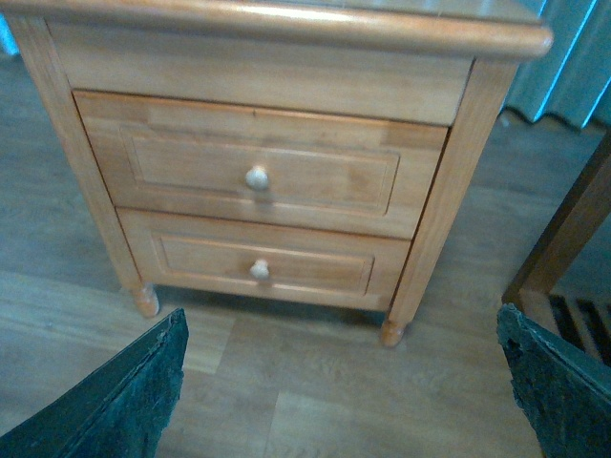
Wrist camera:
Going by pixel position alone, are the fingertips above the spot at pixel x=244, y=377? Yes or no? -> yes
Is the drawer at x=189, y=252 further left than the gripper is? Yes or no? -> yes
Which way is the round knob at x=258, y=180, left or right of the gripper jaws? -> left
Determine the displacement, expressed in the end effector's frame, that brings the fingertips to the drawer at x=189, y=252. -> left 166 mm / down 208 mm / forward 354 mm
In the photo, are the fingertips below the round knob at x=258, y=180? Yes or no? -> yes
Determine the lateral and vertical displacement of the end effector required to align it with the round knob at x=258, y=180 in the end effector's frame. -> left 60 mm / down 84 mm
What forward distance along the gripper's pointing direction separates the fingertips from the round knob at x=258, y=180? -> 301 mm
